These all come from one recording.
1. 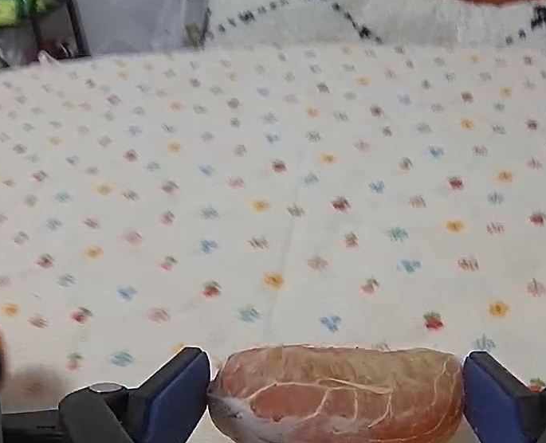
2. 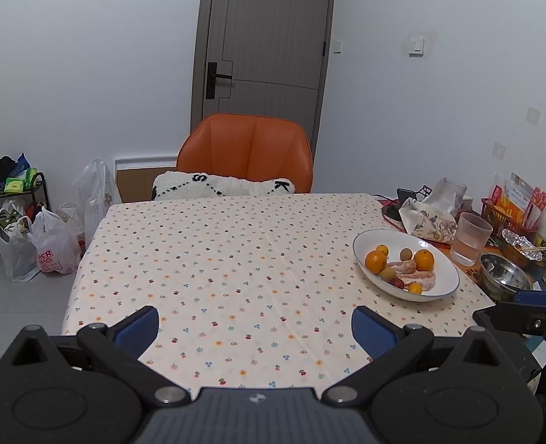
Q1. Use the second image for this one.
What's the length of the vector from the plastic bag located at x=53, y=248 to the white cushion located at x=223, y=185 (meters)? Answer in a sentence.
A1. Going straight from the plastic bag located at x=53, y=248 to the white cushion located at x=223, y=185 covers 1.069 metres.

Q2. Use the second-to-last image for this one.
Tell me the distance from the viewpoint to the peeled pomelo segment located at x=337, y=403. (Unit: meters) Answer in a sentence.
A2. Looking through the camera, the peeled pomelo segment located at x=337, y=403 is about 0.123 metres away.

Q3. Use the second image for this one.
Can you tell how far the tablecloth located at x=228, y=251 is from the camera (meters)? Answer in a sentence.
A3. The tablecloth located at x=228, y=251 sits 0.500 metres from the camera.

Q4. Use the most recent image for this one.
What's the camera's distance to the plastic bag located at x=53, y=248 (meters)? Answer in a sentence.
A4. Measured from the camera, the plastic bag located at x=53, y=248 is 1.239 metres away.

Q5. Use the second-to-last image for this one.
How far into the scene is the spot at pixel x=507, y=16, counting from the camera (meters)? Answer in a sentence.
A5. From where the picture was taken, the spot at pixel x=507, y=16 is about 0.552 metres away.

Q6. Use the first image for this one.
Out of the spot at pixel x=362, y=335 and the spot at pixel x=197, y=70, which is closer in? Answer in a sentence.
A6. Comparing the spot at pixel x=362, y=335 with the spot at pixel x=197, y=70, the nearer to the camera is the spot at pixel x=362, y=335.

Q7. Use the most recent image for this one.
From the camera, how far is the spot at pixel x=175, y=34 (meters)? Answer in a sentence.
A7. Judging by eye, the spot at pixel x=175, y=34 is 1.437 metres from the camera.

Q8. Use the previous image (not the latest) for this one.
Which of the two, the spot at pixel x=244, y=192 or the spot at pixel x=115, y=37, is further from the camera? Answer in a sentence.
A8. Measured from the camera, the farther of the spot at pixel x=244, y=192 and the spot at pixel x=115, y=37 is the spot at pixel x=115, y=37.

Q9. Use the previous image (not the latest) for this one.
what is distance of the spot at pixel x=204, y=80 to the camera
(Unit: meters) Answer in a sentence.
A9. The depth of the spot at pixel x=204, y=80 is 0.395 metres.

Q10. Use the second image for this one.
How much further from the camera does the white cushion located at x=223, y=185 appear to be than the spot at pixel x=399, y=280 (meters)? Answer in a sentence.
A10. The distance from the camera to the white cushion located at x=223, y=185 exceeds that to the spot at pixel x=399, y=280 by 0.522 metres.

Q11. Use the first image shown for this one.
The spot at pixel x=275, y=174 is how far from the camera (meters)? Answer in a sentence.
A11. The depth of the spot at pixel x=275, y=174 is 0.297 metres.

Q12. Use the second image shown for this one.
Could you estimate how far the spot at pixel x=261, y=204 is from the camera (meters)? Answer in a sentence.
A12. The spot at pixel x=261, y=204 lies at roughly 0.692 metres from the camera.

